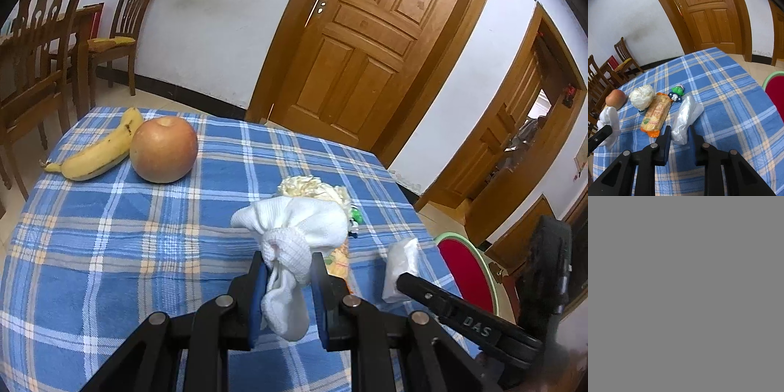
Looking through the camera, the spot at pixel column 659, row 107 is about 17.5 cm away.
Relative to the camera, the spot at pixel column 650, row 39 is deeper than the crumpled white paper ball seen at column 642, row 98 by 102.2 cm.
The orange cracker packet seen at column 656, row 114 is at a depth of 16.4 cm.
The spot at pixel column 617, row 44 has a depth from the camera of 120.3 cm.
The spot at pixel column 673, row 136 sits 10.8 cm from the camera.
The depth of the spot at pixel column 686, row 131 is 11.2 cm.
A string stretched from the orange cracker packet seen at column 656, row 114 to the spot at pixel column 746, row 58 would measure 135.5 cm.
With the spot at pixel column 660, row 181 set to zero depth, the spot at pixel column 746, row 58 sits at 89.8 cm.
